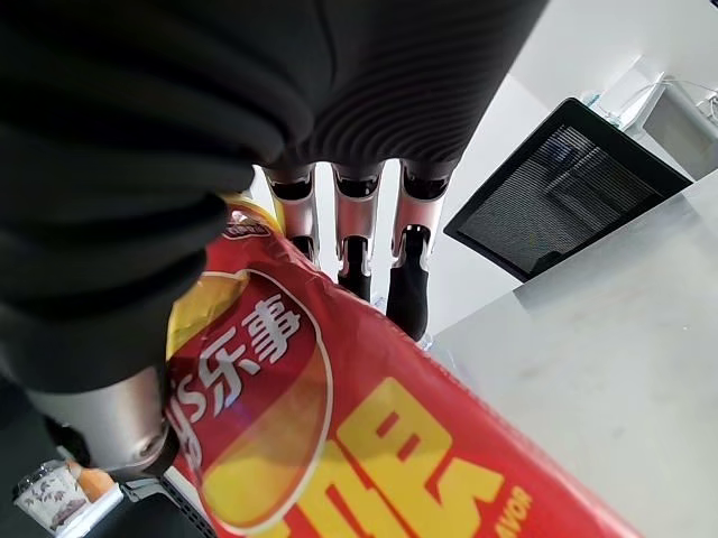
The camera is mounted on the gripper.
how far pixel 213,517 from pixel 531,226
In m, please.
0.933

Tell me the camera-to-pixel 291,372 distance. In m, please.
0.075

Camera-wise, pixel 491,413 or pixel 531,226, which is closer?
pixel 491,413

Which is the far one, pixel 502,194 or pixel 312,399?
pixel 502,194

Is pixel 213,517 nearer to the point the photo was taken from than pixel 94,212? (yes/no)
No

